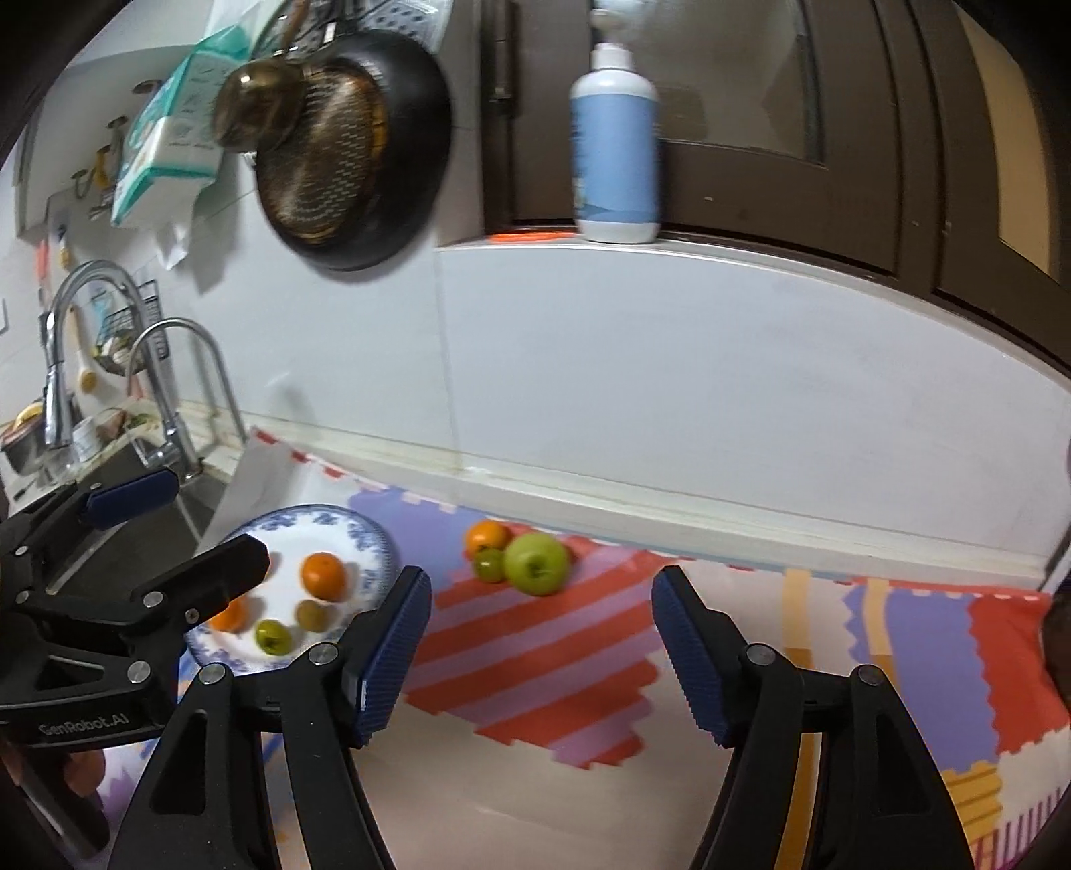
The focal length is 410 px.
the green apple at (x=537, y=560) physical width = 5 cm
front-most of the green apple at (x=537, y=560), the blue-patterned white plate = the green apple
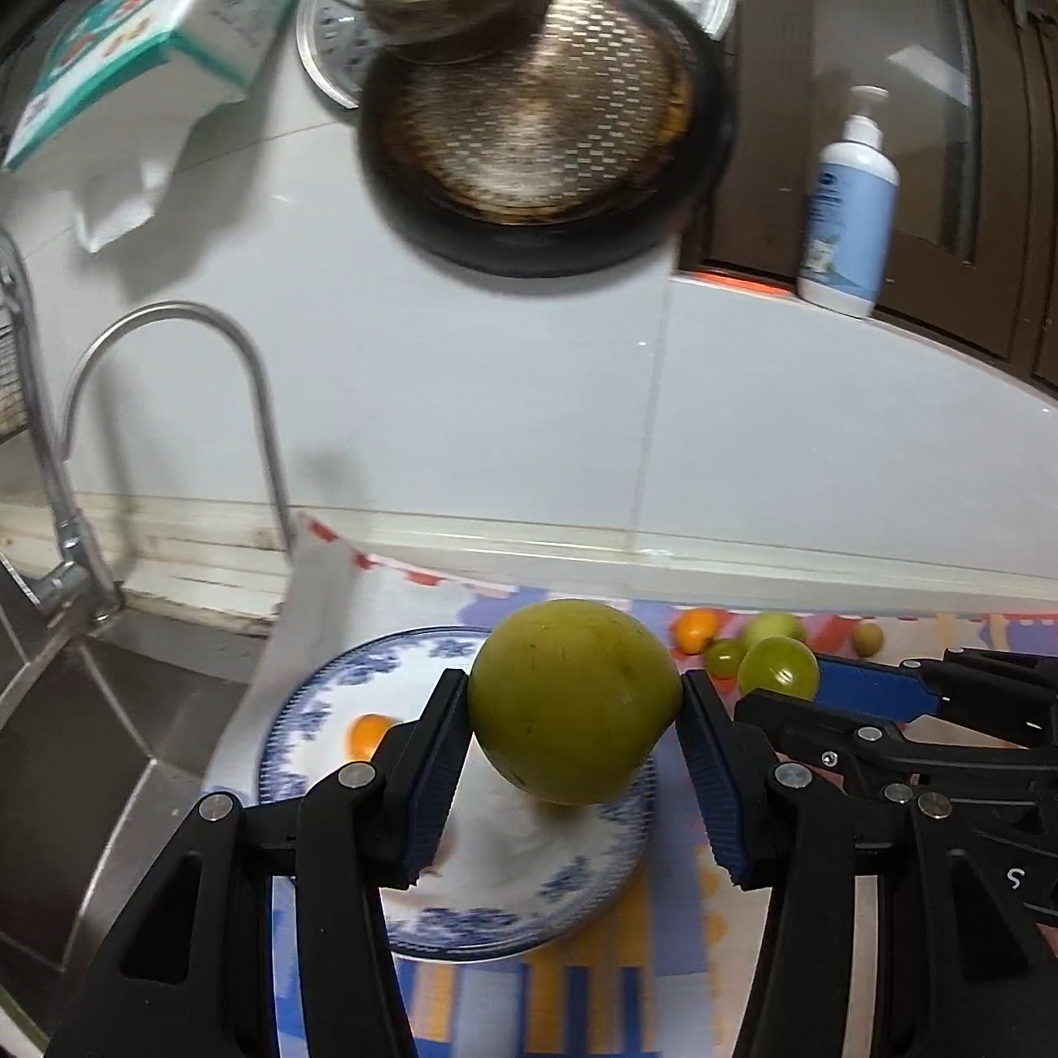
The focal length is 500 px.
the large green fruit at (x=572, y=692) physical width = 4 cm
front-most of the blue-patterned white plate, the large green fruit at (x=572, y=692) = the large green fruit
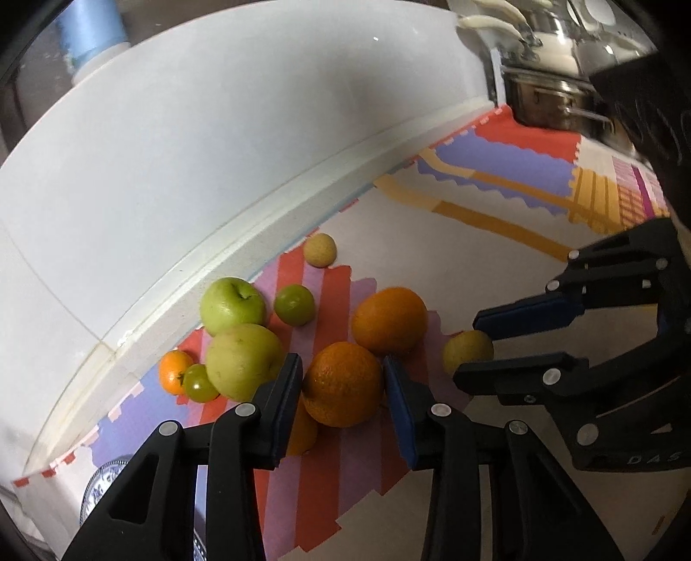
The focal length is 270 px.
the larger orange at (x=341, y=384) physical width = 4 cm
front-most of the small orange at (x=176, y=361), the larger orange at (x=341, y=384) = the larger orange
